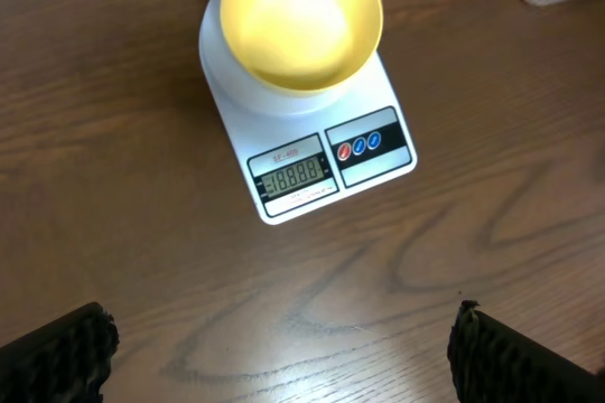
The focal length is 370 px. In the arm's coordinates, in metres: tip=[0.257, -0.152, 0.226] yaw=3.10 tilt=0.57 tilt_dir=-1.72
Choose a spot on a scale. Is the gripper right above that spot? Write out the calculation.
Scale: at (322, 144)
Where the gripper would land: (267, 268)
Offset right in the picture ≈ 0.045 m
Offset up in the picture ≈ 0.108 m
Picture right, in the arm's axes = (cos(yaw), sin(yaw)) = (cos(3.10), sin(3.10)) = (-0.999, 0.042)
Picture up, in the arm's axes = (-sin(yaw), cos(yaw)) = (-0.042, -0.999)
Move = offset right · picture right + offset up · picture up = 0.045 · (-0.999, 0.042) + 0.108 · (-0.042, -0.999) = (-0.049, -0.106) m
Goal = tip + move = (0.257, -0.152) + (-0.049, -0.106) = (0.208, -0.258) m
Distance to move = √((-0.049)² + (-0.106)²) = 0.117 m
Lined up (within 0.02 m)? 0.117 ≥ 0.02, so no
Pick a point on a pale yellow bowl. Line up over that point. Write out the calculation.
Pale yellow bowl: at (301, 43)
Where the gripper would land: (267, 268)
Offset right in the picture ≈ 0.024 m
Offset up in the picture ≈ 0.187 m
Picture right, in the arm's axes = (cos(yaw), sin(yaw)) = (cos(3.10), sin(3.10)) = (-0.999, 0.042)
Picture up, in the arm's axes = (-sin(yaw), cos(yaw)) = (-0.042, -0.999)
Move = offset right · picture right + offset up · picture up = 0.024 · (-0.999, 0.042) + 0.187 · (-0.042, -0.999) = (-0.032, -0.186) m
Goal = tip + move = (0.257, -0.152) + (-0.032, -0.186) = (0.225, -0.338) m
Distance to move = √((-0.032)² + (-0.186)²) = 0.189 m
Lined up before moving (within 0.02 m)? 0.189 ≥ 0.02, so no
